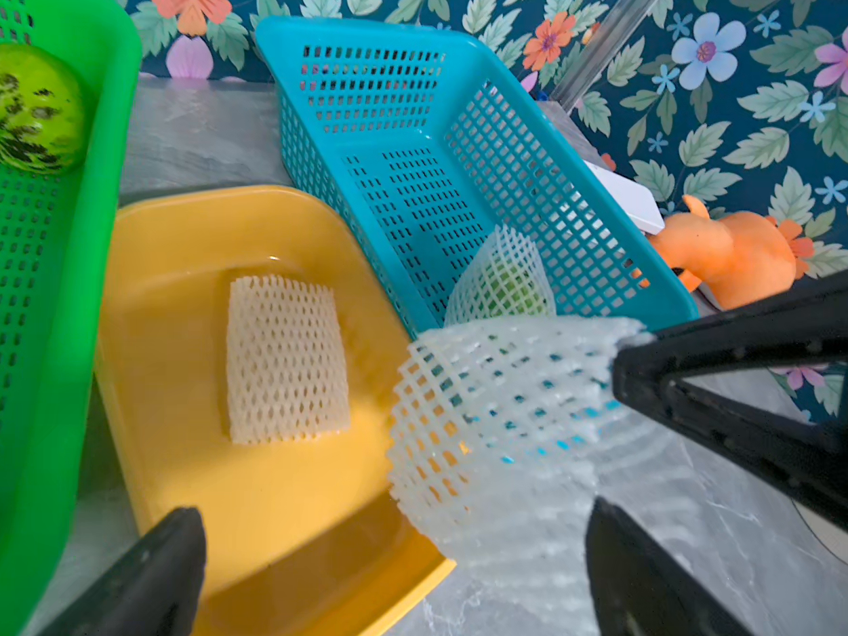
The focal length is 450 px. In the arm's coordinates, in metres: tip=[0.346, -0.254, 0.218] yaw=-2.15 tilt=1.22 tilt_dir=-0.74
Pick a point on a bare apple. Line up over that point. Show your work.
Bare apple: pixel (18, 107)
Going straight down, the gripper lands at: (253, 626)
Offset right in the picture ≈ -0.194 m
Offset up in the picture ≈ 0.221 m
Picture right, in the arm's axes = (cos(yaw), sin(yaw)) = (cos(-2.15), sin(-2.15)) = (-0.547, -0.837)
Picture up, in the arm's axes = (-sin(yaw), cos(yaw)) = (0.837, -0.547)
Move = offset right * picture right + offset up * picture up = -0.194 * (-0.547, -0.837) + 0.221 * (0.837, -0.547) = (0.291, 0.041) m
Goal = tip + move = (0.346, -0.254) + (0.291, 0.041) = (0.637, -0.213) m
Distance to move = sqrt(0.291^2 + 0.041^2) = 0.294 m
Lined up already (within 0.02 m)? 0.294 >= 0.02, so no
